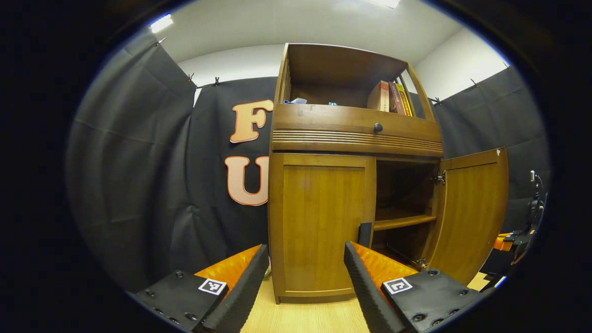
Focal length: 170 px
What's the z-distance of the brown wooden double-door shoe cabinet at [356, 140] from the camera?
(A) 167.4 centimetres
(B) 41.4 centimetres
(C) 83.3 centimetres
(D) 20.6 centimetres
B
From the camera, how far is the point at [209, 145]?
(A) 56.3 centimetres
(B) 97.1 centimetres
B
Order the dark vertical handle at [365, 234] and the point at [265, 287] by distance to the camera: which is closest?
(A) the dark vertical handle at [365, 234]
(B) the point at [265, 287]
A
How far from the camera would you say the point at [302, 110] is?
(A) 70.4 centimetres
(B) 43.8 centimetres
B
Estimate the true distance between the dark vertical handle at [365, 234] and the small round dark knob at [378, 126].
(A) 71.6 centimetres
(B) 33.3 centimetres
B
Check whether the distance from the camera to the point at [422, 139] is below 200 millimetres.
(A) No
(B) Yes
A
